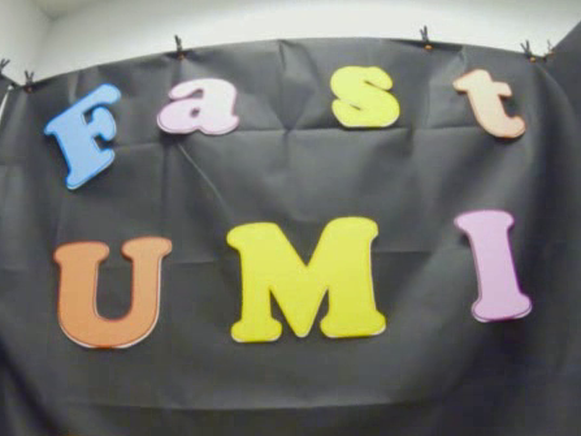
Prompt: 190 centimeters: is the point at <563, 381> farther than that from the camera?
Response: no

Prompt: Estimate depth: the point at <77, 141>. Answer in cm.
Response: About 112.3 centimeters.

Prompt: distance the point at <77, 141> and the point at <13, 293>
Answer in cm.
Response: About 54.1 centimeters apart.

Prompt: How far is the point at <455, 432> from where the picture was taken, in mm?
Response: 814 millimeters.

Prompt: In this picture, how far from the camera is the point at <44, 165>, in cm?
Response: Estimated at 110.3 centimeters.

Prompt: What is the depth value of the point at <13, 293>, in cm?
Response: It's 93.4 centimeters away.

